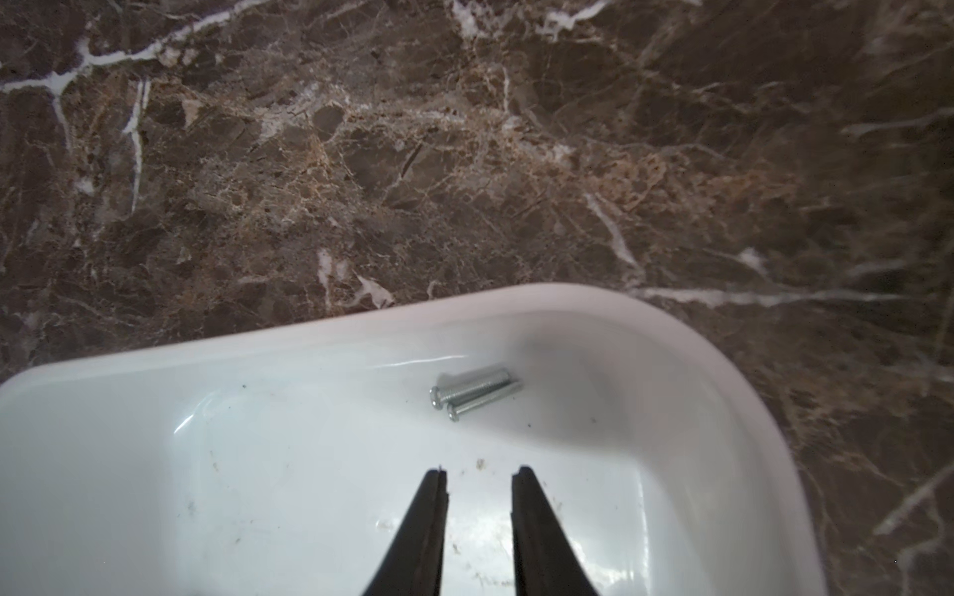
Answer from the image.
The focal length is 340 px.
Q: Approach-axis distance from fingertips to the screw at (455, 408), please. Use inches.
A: Approx. 1.8 in.
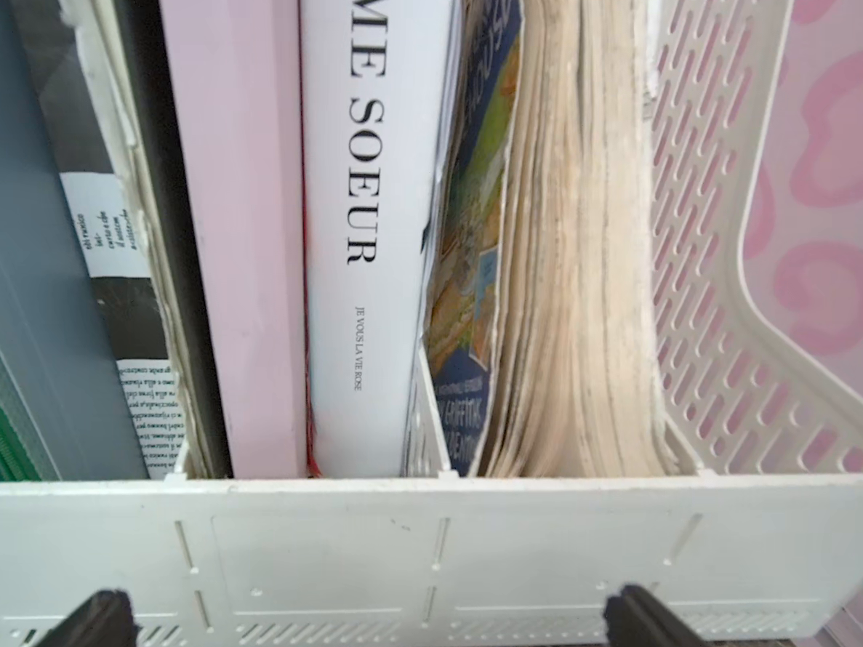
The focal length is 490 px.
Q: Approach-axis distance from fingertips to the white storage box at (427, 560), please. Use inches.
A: Approx. 2.0 in.
